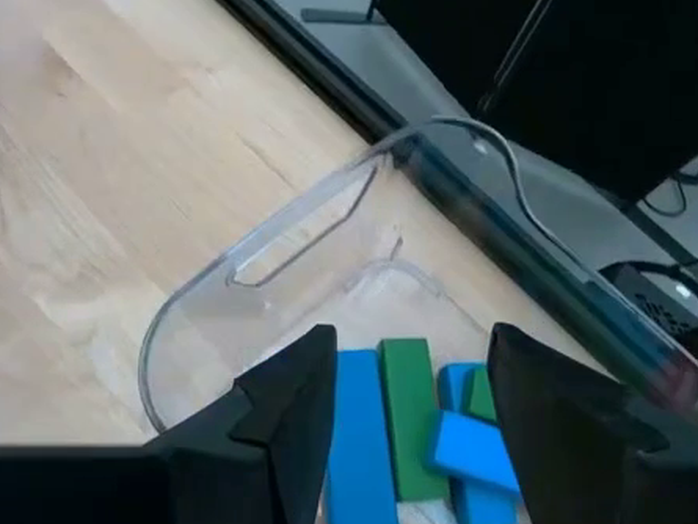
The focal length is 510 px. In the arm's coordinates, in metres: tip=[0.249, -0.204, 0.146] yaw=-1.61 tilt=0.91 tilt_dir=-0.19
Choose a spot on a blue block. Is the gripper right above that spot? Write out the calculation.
Blue block: at (359, 496)
Going straight down, the gripper lands at: (333, 456)
Offset right in the image ≈ 0.011 m
Offset up in the image ≈ -0.019 m
Image right, in the arm's axes = (cos(yaw), sin(yaw)) = (cos(-1.61), sin(-1.61)) = (-0.039, -0.999)
Image up, in the arm's axes = (-sin(yaw), cos(yaw)) = (0.999, -0.039)
Move = offset right * image right + offset up * image up = 0.011 * (-0.039, -0.999) + (-0.019) * (0.999, -0.039) = (-0.019, -0.010) m
New position = tip + move = (0.249, -0.204) + (-0.019, -0.010) = (0.230, -0.214) m
Distance to move = sqrt((-0.019)^2 + (-0.010)^2) = 0.021 m
Lined up (within 0.02 m)? 0.021 >= 0.02, so no
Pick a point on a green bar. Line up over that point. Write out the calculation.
Green bar: at (405, 360)
Going straight down, the gripper lands at: (333, 456)
Offset right in the image ≈ 0.031 m
Offset up in the image ≈ 0.043 m
Image right, in the arm's axes = (cos(yaw), sin(yaw)) = (cos(-1.61), sin(-1.61)) = (-0.039, -0.999)
Image up, in the arm's axes = (-sin(yaw), cos(yaw)) = (0.999, -0.039)
Move = offset right * image right + offset up * image up = 0.031 * (-0.039, -0.999) + 0.043 * (0.999, -0.039) = (0.042, -0.033) m
New position = tip + move = (0.249, -0.204) + (0.042, -0.033) = (0.291, -0.237) m
Distance to move = sqrt(0.042^2 + (-0.033)^2) = 0.053 m
Lined up before moving (within 0.02 m)? 0.053 >= 0.02, so no
